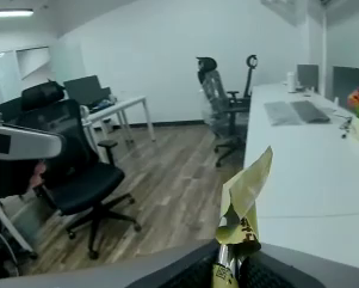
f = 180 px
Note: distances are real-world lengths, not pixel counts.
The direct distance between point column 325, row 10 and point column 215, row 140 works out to 2.3 m.
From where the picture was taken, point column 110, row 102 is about 2.7 m away.
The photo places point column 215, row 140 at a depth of 2.7 m.
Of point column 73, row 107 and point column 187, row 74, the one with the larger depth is point column 187, row 74.
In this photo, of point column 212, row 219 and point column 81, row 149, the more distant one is point column 81, row 149.
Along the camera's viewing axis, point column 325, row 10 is 1.3 m out.
